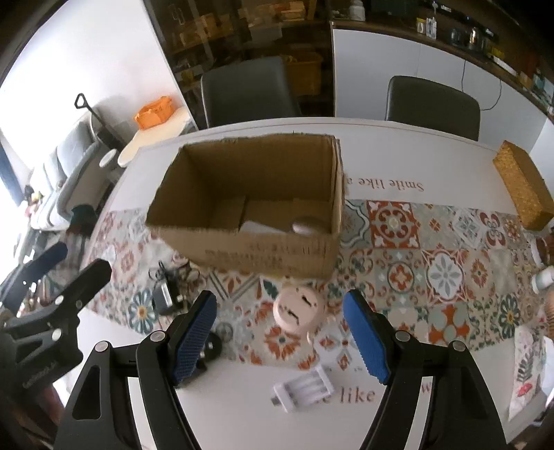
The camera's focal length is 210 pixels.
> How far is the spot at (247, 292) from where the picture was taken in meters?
0.330 meters
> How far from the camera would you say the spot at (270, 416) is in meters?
0.232 meters
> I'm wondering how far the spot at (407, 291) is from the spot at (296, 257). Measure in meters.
0.201 meters
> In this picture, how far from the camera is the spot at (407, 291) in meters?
0.289 meters
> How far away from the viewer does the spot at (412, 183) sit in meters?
0.382 meters
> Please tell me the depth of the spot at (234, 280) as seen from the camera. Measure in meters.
0.343 meters
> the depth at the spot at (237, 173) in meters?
0.337 meters
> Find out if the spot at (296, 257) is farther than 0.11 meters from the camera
yes
